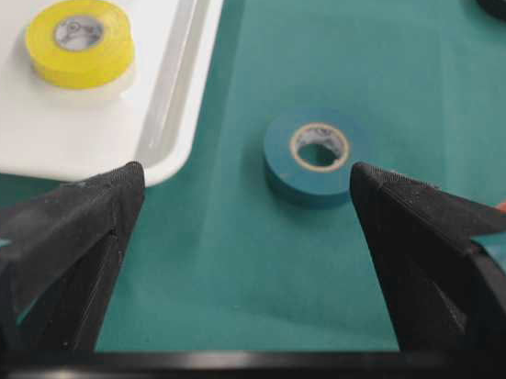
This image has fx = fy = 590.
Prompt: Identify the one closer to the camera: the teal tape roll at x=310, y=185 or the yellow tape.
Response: The teal tape roll

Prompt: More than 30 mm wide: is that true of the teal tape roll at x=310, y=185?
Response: Yes

